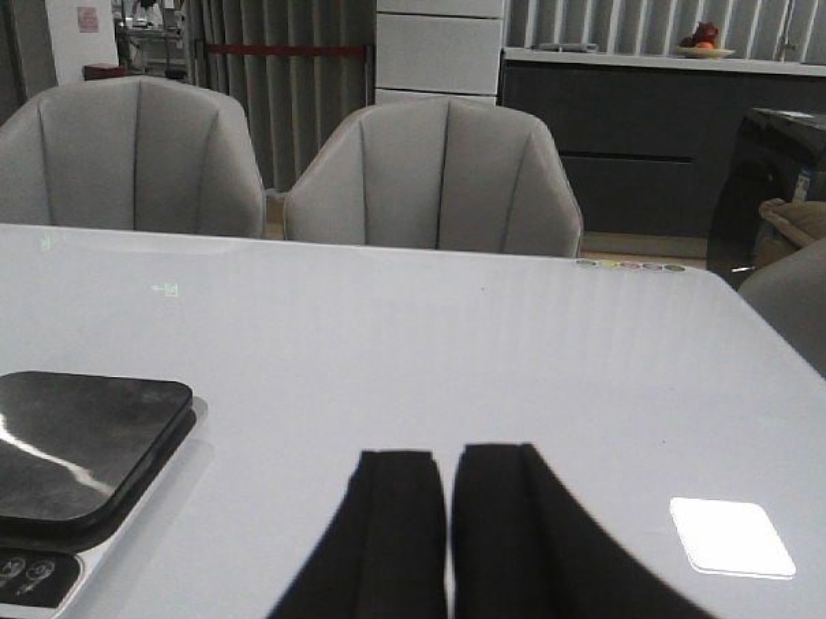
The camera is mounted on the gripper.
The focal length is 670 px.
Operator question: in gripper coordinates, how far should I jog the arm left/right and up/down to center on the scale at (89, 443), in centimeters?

Left: 20.1 cm, then down: 13.6 cm

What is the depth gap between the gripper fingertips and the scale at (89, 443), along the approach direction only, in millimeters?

238 mm

